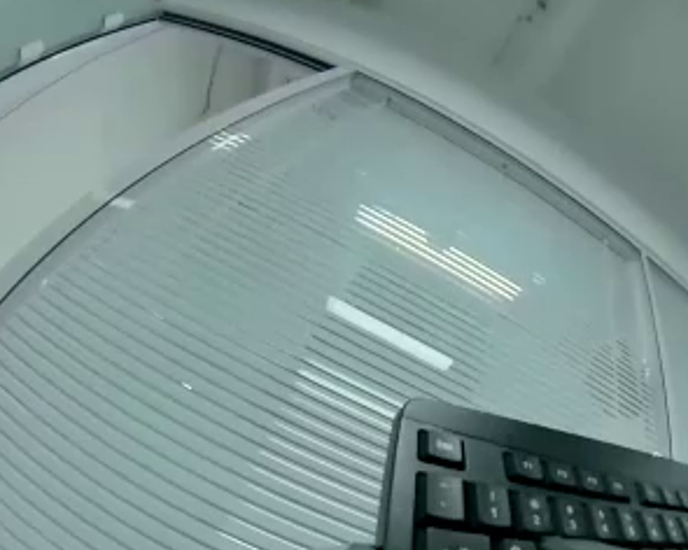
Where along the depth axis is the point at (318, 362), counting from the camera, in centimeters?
It's 49.9 centimeters away.
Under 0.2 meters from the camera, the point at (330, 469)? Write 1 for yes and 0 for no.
0
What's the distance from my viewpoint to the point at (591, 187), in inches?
Looks like 45.1 inches.
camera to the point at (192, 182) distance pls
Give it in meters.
0.700 meters from the camera.
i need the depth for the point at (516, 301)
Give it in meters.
I'd say 0.695 meters.
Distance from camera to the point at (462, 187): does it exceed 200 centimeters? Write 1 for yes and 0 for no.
0
